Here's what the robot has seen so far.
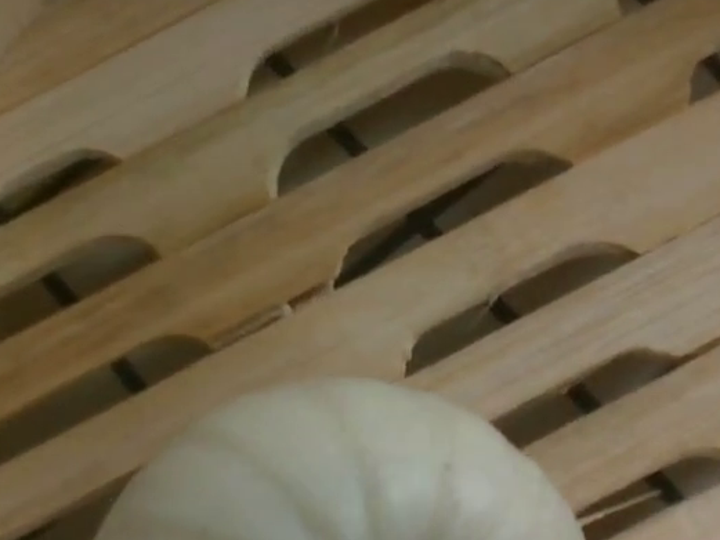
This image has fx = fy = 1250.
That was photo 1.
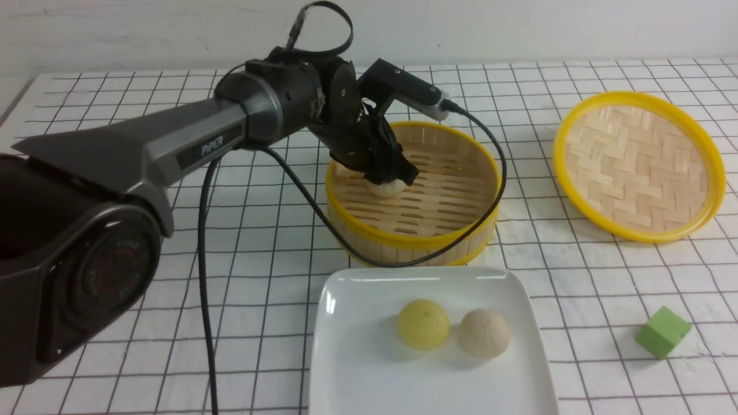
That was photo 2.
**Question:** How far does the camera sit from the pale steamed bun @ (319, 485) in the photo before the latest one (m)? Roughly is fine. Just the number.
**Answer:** 0.12

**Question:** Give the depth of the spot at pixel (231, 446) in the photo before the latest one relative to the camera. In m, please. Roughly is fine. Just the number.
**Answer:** 0.12

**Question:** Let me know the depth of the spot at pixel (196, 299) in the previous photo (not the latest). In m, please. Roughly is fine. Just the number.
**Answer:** 0.16

